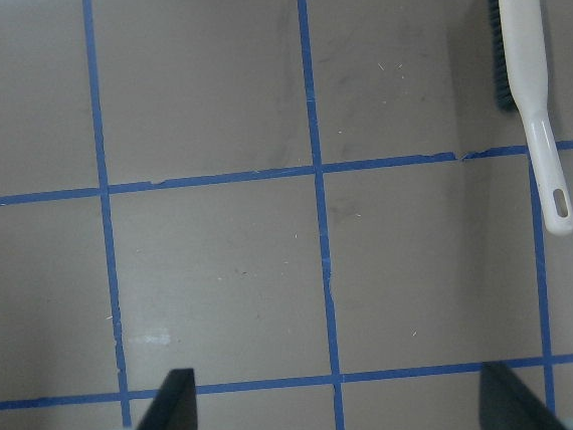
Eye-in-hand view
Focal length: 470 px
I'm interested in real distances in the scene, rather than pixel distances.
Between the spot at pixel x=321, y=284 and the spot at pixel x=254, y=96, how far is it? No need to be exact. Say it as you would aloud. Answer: twenty-two centimetres
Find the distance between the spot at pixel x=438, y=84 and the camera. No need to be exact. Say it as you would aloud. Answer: fifty-one centimetres
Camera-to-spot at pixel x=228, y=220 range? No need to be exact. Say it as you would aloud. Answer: fifty-three centimetres
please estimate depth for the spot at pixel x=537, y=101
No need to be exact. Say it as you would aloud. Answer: forty-five centimetres
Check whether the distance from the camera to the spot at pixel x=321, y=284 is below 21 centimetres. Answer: nope
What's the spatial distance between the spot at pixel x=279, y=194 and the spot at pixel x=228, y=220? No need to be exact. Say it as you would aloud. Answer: seven centimetres
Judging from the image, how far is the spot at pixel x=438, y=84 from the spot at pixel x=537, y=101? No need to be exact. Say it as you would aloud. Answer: ten centimetres
